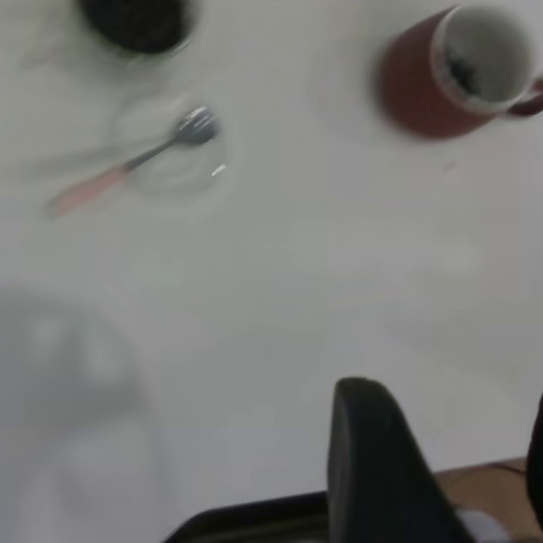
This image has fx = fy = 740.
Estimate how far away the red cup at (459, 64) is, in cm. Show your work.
Physical size ≈ 8.8 cm
Endpoints: (445, 10), (476, 127)
Apparent size = √((476 − 445)² + (127 − 10)²) = 121 px
Distance from the camera = focal length × physical size ÷ apparent size = 740 × 8.8 ÷ 121 = 53.8 cm
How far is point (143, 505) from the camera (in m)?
0.538
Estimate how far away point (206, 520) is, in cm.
54.7
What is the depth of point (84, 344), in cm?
53.6
